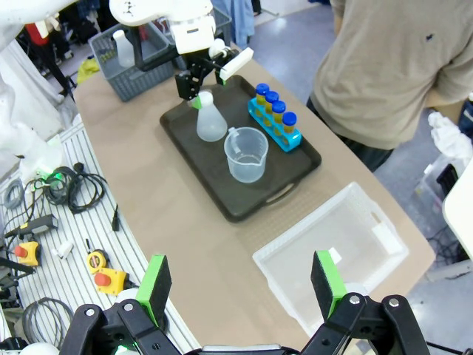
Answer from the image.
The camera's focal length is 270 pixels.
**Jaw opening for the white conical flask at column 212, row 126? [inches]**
2.4 in

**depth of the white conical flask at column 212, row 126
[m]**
0.669 m

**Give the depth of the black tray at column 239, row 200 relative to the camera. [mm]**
650 mm

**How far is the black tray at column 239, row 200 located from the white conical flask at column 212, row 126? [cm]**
19.8 cm

